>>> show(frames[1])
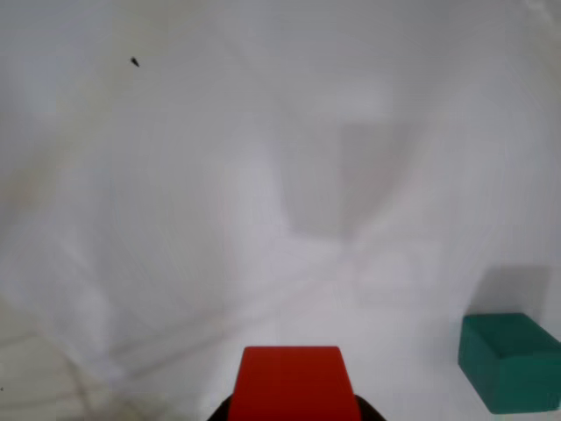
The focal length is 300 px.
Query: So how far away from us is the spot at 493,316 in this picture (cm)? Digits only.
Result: 21.6
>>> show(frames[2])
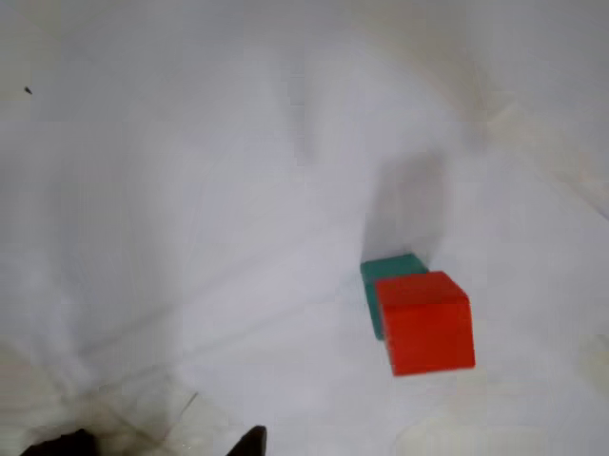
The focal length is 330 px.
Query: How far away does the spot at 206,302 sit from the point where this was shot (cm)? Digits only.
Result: 19.2
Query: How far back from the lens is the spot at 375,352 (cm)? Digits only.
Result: 19.9
